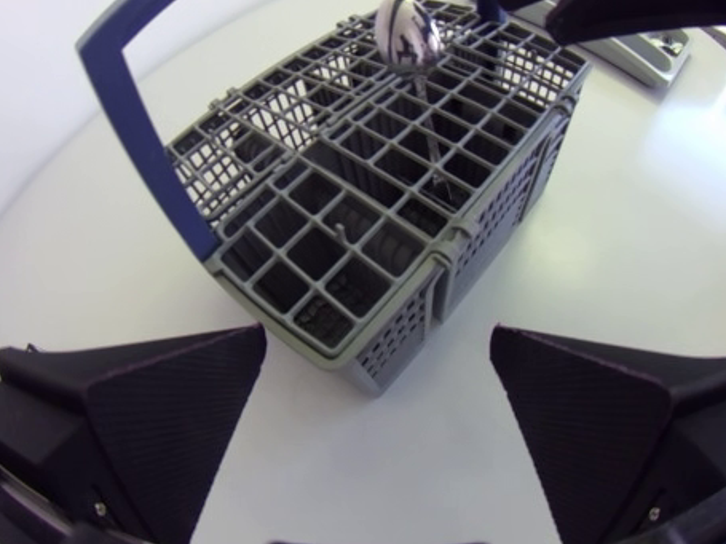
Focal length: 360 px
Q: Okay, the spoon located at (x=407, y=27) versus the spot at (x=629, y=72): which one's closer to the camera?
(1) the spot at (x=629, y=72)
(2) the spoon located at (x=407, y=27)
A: (2) the spoon located at (x=407, y=27)
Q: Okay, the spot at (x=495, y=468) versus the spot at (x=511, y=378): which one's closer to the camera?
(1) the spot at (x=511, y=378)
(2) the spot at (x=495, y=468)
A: (1) the spot at (x=511, y=378)
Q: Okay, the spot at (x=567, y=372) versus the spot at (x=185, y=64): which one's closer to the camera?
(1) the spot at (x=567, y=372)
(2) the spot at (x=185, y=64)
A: (1) the spot at (x=567, y=372)
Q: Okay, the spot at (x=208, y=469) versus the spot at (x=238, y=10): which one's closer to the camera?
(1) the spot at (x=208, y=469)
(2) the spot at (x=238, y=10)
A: (1) the spot at (x=208, y=469)
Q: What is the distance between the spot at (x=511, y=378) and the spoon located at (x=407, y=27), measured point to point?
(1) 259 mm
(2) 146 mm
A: (2) 146 mm
